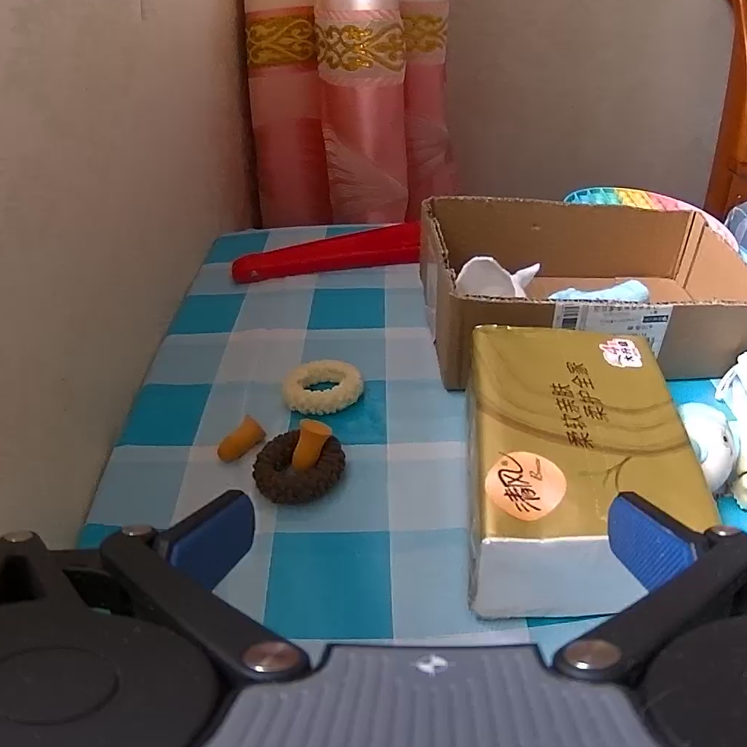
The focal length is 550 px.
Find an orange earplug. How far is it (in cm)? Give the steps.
Pixel: (248, 432)
Edge pixels: (221, 460), (258, 423)
Span in the image = √((258 − 221)² + (460 − 423)²) = 52 px
Actual span ≈ 2.8 cm
Distance from the camera = focal length × actual span / span in the image = 550 × 2.8 / 52 = 29.6 cm
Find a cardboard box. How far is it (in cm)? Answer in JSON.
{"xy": [707, 306], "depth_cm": 30.0}
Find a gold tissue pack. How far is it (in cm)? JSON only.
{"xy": [573, 415], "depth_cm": 22.3}
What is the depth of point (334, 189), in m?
0.588
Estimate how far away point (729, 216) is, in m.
1.037
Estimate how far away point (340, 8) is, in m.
0.446
